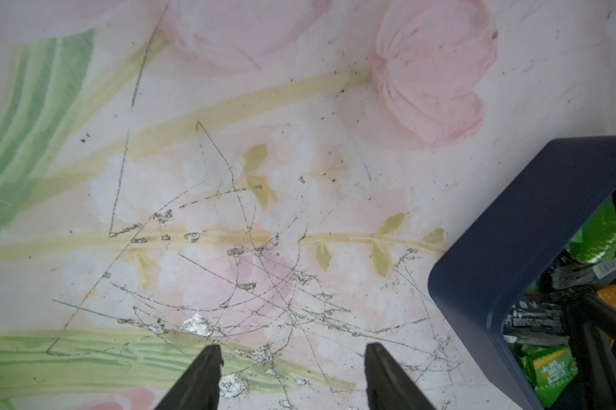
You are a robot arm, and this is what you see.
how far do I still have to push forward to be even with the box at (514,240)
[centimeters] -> Something like 9.6 cm.
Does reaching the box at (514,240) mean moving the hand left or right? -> Right!
